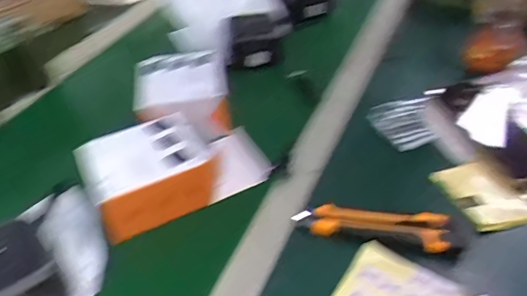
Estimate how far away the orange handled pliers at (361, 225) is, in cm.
47.2
